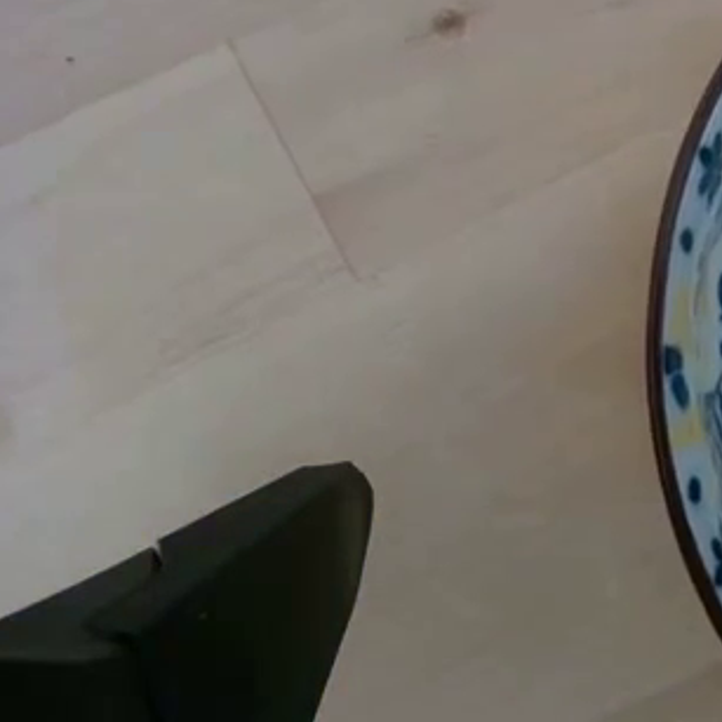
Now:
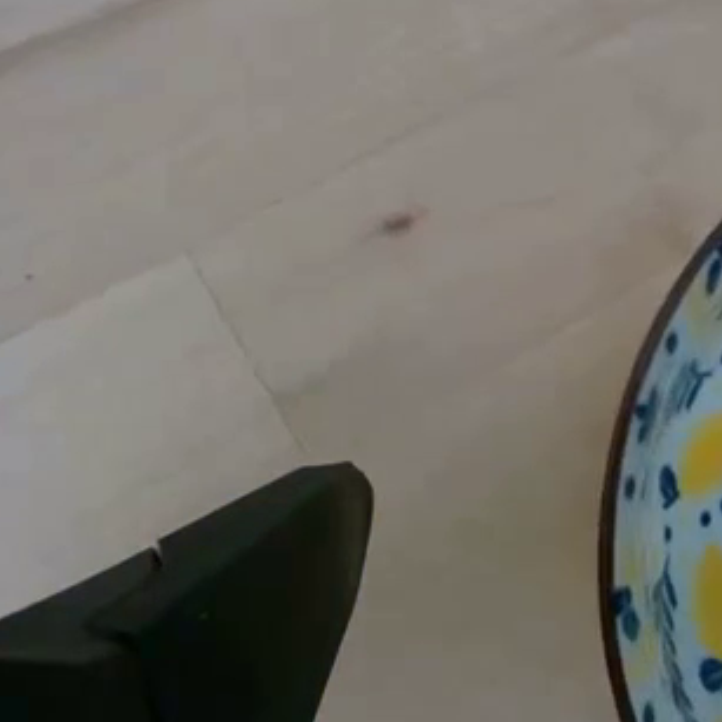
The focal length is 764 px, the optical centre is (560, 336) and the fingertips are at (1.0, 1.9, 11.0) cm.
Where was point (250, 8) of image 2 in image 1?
out of view
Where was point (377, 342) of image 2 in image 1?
[423, 149]
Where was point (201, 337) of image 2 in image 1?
[243, 135]
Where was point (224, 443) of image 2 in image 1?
[263, 244]
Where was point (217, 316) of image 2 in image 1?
[260, 113]
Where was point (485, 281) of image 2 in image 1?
[540, 90]
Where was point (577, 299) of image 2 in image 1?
[637, 114]
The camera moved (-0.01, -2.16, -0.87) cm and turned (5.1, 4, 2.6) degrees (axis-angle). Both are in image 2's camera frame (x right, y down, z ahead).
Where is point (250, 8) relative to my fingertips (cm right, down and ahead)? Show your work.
Same point in image 1: out of view, so can't triangulate
Estimated depth ≈ 15.3 cm
Right of the camera ≈ -6.3 cm
Down from the camera ≈ -6.7 cm
Offset = (right, down, depth) − fingertips = (-6.3, -6.7, 15.3) − (1.0, 1.9, 11.0) = (-7.3, -8.6, 4.3) cm
Is that point where the fingertips would close? no
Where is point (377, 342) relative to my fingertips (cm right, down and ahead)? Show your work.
Same point in image 1: (423, 149)
Lens distortion: small
Corrected for the turn = (423, 149) rotated by (-5.1, -4, -2.6) degrees = (363, 225)
Disparity in y = 225 − 342 = -117 px
Pixels from centre = 225 − 336 = -111 px
Depth = (focal length × move down − pixels from centre × move ahead) / disparity = (764 × (-2.16) − (-111) × (-0.87)) / (-117) = (-1650.24 − 96.57) / (-117) = -1746.81 / (-117) = 14.9 cm
Right of the camera = (x − centre x) × depth / focal length = (377 − 560) × 14.9 / 764 = -3.6 cm
Down from the camera = (y − centre y) × depth / focal length = (342 − 336) × 14.9 / 764 = 0.1 cm
Offset = (right, down, depth) − fingertips = (-3.6, 0.1, 14.9) − (1.0, 1.9, 11.0) = (-4.6, -1.8, 3.9) cm
Is that point where the fingertips would close? no
